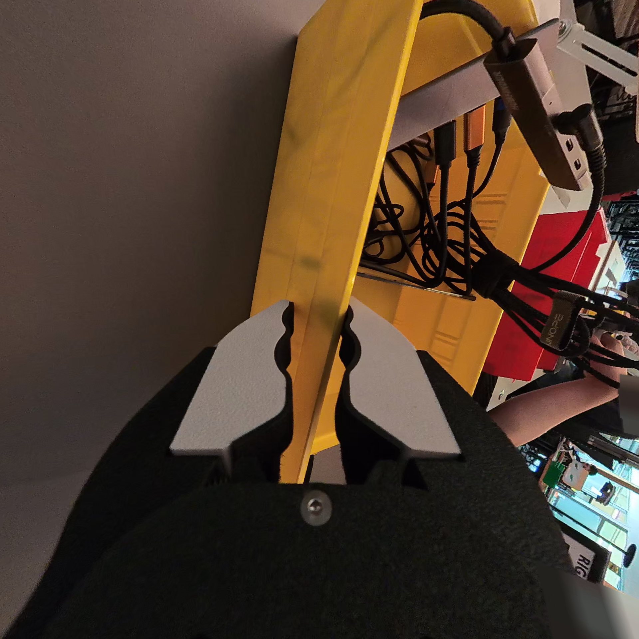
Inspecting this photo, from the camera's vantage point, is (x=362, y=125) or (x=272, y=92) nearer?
(x=362, y=125)

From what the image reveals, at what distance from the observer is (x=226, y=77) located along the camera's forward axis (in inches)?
5.83

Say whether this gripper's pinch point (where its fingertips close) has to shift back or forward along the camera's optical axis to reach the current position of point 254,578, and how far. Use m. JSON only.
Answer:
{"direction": "back", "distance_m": 0.103}

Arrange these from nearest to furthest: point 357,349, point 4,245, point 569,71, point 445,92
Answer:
point 357,349 → point 4,245 → point 445,92 → point 569,71

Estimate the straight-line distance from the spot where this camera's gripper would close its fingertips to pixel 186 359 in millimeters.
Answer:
102

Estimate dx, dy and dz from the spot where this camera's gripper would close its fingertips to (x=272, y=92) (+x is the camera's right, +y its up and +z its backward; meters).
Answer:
(-0.028, 0.131, -0.021)

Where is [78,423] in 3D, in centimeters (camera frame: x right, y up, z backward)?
(-13.7, -5.9, -15.2)

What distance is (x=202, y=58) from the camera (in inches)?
5.48

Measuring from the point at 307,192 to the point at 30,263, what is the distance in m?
0.134

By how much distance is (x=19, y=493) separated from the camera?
5.67 inches

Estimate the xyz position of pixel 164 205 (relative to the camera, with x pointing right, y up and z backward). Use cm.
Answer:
(-8.5, 6.3, -14.8)

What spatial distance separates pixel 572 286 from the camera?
177mm

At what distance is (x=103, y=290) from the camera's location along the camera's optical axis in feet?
0.465

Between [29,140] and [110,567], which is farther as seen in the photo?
[29,140]

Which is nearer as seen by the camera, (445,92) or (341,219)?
(341,219)

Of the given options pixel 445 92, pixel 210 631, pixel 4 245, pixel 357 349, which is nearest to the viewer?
pixel 210 631

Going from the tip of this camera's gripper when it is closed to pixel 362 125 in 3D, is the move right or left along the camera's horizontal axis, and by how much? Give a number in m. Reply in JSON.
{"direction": "right", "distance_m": 0.019}

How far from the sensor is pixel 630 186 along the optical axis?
4.031ft

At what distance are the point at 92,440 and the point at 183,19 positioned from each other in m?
0.230

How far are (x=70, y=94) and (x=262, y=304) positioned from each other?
0.128 m

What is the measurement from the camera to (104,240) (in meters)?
0.136

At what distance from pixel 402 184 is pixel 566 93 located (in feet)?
1.551

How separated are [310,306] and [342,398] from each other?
6.5 cm

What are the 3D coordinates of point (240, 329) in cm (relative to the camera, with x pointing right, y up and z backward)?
(-3.0, -0.4, -10.3)

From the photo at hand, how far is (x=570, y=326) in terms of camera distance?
166 millimetres

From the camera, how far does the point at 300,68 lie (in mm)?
158

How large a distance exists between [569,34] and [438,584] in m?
0.547
